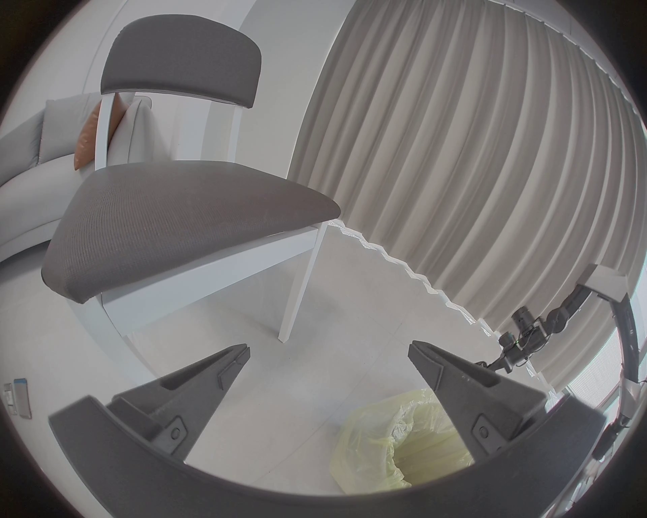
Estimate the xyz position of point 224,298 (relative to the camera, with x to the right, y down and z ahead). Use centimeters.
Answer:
(-36.8, 14.7, 58.0)

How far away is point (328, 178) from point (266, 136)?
0.757 metres

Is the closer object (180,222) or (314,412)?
(180,222)

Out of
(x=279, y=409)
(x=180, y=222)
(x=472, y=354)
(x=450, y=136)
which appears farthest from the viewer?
(x=450, y=136)

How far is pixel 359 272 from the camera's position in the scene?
3.476 ft

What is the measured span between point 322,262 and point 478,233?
104.9 centimetres

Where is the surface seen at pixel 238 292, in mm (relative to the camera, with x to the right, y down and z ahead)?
(-338, 129, 629)

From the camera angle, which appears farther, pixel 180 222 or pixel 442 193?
pixel 442 193

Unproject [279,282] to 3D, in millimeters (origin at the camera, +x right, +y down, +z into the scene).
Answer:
(-204, 103, 757)

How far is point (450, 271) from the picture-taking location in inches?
42.84

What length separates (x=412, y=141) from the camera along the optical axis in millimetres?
1038

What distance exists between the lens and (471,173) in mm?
857

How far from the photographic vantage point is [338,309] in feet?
2.418

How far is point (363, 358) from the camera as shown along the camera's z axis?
1.847 feet

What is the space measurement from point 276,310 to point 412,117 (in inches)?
62.85

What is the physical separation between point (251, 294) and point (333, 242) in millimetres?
793

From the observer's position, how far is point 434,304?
1.030 metres

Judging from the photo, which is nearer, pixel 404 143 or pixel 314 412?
pixel 314 412

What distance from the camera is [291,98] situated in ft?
4.444

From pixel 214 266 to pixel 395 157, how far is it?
4.901 feet

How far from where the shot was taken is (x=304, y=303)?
70.8 cm

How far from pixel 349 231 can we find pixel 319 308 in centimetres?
100.3

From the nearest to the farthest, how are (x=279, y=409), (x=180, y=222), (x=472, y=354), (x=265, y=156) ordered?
(x=180, y=222) → (x=279, y=409) → (x=472, y=354) → (x=265, y=156)
